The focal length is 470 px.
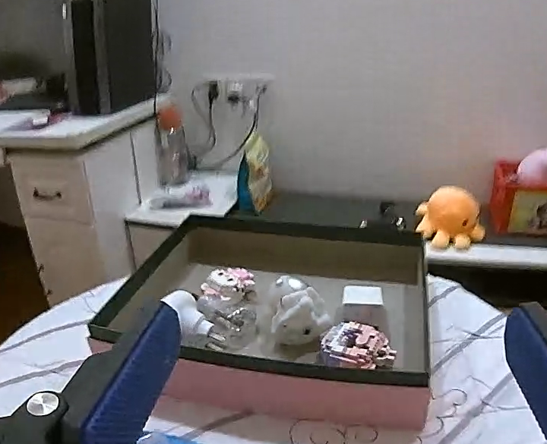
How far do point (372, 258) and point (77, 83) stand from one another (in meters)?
1.138

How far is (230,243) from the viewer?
0.554 metres

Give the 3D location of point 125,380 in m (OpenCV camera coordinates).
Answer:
(-0.032, 0.034, 0.092)

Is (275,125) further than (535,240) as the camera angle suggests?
Yes

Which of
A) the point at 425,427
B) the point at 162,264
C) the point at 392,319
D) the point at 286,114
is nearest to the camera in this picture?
the point at 425,427

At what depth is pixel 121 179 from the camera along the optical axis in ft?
4.390

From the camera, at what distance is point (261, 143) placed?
146.9cm

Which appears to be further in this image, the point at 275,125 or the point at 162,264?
the point at 275,125

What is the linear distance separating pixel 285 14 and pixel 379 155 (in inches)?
21.40

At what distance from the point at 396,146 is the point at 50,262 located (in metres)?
1.150

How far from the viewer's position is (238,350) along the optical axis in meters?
0.417

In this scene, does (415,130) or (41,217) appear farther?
(415,130)

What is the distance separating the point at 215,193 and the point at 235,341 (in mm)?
1088

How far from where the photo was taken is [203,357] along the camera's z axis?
1.125 ft

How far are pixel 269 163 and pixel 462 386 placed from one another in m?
1.285

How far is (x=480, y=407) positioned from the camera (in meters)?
0.327

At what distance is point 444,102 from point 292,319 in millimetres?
1150

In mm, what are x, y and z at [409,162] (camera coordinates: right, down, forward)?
(433, -190, 1440)

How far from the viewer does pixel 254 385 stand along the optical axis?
0.339 m

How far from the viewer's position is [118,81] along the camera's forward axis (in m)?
1.325

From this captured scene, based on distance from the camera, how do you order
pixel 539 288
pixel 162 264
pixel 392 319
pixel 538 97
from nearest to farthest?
1. pixel 392 319
2. pixel 162 264
3. pixel 539 288
4. pixel 538 97

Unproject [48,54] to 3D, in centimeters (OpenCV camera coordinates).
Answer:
(-83.4, -57.8, 147.7)

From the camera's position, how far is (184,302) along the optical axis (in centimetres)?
41.3
